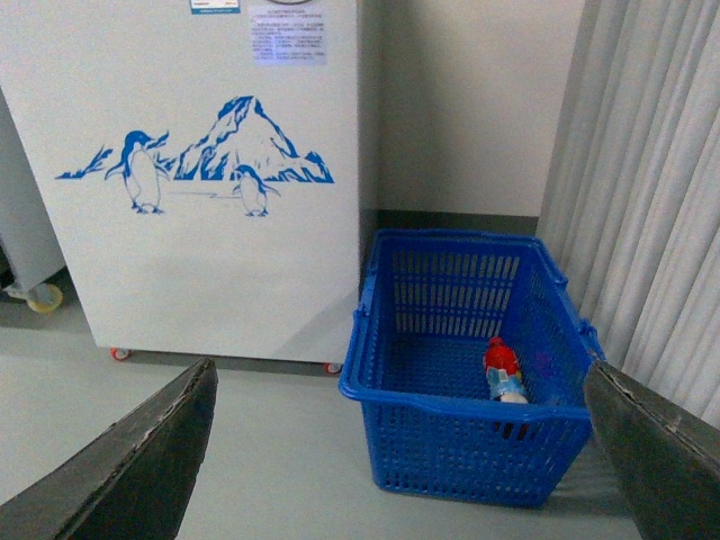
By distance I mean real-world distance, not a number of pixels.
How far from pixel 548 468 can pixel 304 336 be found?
1.420 ft

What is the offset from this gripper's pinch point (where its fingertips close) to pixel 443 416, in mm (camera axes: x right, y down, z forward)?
(98, 157, 466)

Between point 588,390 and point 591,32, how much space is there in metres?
0.899

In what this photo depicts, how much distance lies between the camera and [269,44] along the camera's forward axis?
22.31 inches

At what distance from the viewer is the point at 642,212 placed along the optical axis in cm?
62.2

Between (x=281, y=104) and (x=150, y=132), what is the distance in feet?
0.650

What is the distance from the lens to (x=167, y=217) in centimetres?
69.9

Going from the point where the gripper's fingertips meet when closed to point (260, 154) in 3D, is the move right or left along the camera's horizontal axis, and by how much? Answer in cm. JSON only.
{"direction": "left", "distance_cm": 15.0}

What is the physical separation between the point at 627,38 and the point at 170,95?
0.678 meters

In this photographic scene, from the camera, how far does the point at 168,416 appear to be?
0.079 m

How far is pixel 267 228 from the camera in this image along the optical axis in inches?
27.39

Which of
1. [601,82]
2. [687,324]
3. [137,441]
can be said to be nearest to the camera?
[137,441]

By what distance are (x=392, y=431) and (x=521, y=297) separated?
0.411m

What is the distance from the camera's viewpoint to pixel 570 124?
86.8 cm

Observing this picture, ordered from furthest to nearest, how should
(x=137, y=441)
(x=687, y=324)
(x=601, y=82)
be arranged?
(x=601, y=82) → (x=687, y=324) → (x=137, y=441)

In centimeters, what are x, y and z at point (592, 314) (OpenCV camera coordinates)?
(42.2, 7.1, 81.1)

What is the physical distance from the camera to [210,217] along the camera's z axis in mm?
693

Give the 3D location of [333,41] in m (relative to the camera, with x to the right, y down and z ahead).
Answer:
(-0.034, -0.296, 0.563)

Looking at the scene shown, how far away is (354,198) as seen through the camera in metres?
0.663

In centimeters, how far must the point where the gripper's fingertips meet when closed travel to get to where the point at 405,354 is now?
81.6

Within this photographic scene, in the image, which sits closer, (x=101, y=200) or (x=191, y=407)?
(x=191, y=407)

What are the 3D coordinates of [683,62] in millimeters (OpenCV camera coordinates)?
(388, -256, 534)

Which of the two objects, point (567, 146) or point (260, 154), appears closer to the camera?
point (260, 154)

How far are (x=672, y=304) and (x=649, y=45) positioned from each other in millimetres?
352

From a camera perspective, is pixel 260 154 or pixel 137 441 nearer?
pixel 137 441

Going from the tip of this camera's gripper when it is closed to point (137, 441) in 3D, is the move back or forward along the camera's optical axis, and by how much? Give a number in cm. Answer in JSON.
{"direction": "back", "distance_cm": 2.8}

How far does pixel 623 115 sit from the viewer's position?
675 millimetres
